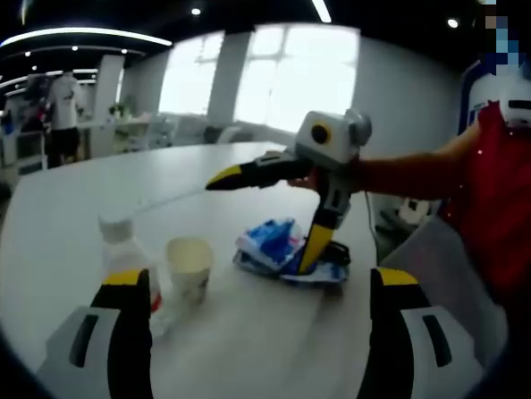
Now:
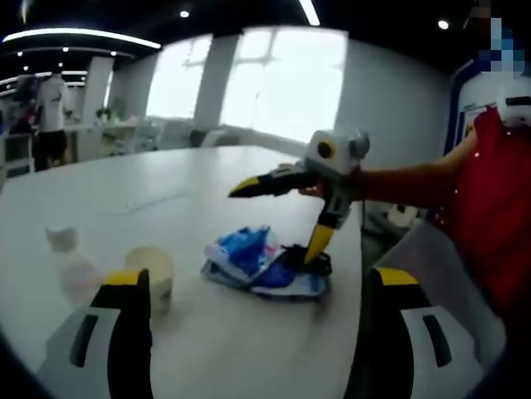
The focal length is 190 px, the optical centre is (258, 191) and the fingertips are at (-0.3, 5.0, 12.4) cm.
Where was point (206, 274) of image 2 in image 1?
[237, 263]
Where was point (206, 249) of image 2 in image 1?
[237, 240]
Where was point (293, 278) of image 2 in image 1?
[316, 267]
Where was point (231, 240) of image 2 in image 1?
[259, 232]
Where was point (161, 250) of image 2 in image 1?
[201, 240]
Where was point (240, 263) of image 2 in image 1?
[269, 252]
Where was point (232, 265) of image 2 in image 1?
[263, 254]
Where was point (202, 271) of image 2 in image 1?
[234, 261]
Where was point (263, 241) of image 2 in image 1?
[287, 233]
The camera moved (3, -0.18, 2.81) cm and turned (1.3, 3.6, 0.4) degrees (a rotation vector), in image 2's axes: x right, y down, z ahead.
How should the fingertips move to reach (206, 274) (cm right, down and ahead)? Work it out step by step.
In image 1: (237, 263)
Lens distortion: too large to triangulate
Estimated depth ≈ 29.0 cm
Right of the camera ≈ -8.9 cm
Down from the camera ≈ 14.0 cm
Offset = (right, down, depth) - fingertips = (-8.9, 14.0, 29.0) - (-0.3, 5.0, 12.4) = (-8.6, 9.0, 16.6) cm
Between the fingers? no
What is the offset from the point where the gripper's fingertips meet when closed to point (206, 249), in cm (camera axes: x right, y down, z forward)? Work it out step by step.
In image 1: (237, 240)
Lens distortion: too large to triangulate
Estimated depth ≈ 31.1 cm
Right of the camera ≈ -9.2 cm
Down from the camera ≈ 10.1 cm
Offset = (right, down, depth) - fingertips = (-9.2, 10.1, 31.1) - (-0.3, 5.0, 12.4) = (-8.9, 5.1, 18.7) cm
Between the fingers? no
